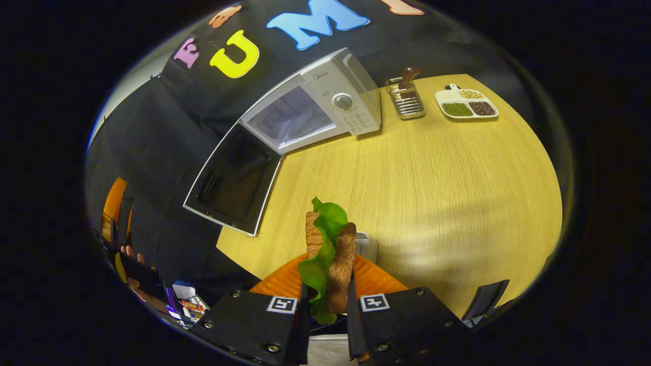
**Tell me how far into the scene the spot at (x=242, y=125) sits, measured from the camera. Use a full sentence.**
The camera sees the spot at (x=242, y=125) at a depth of 463 mm.

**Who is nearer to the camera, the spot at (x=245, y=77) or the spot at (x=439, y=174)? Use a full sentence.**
Comparing the spot at (x=245, y=77) with the spot at (x=439, y=174), the nearer to the camera is the spot at (x=439, y=174).

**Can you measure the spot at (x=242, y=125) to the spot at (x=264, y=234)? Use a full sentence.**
From the spot at (x=242, y=125) to the spot at (x=264, y=234) it is 406 mm.

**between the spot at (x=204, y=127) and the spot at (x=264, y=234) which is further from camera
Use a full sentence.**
As for the spot at (x=204, y=127) and the spot at (x=264, y=234), the farther away is the spot at (x=204, y=127).

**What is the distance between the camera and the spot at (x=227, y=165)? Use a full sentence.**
From where the picture was taken, the spot at (x=227, y=165) is about 403 mm away.

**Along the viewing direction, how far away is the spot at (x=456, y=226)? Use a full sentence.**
The spot at (x=456, y=226) sits 179 mm from the camera.

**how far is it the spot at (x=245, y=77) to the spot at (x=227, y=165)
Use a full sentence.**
The actual distance between the spot at (x=245, y=77) and the spot at (x=227, y=165) is close to 578 mm.

